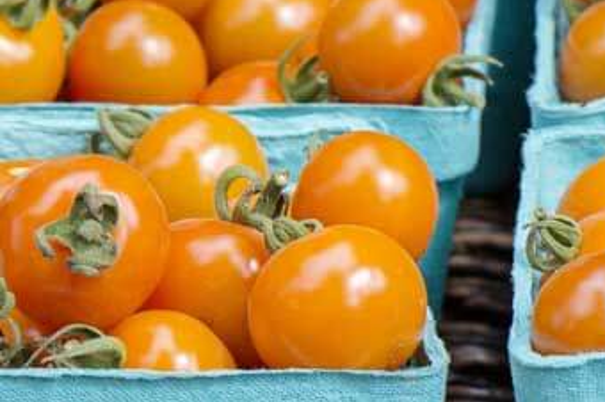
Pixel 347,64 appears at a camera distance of 82.0 cm.
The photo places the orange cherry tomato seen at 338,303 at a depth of 73.4 cm.
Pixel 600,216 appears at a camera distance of 76.3 cm.
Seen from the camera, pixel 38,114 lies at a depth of 80.8 cm.
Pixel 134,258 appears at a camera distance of 74.7 cm.
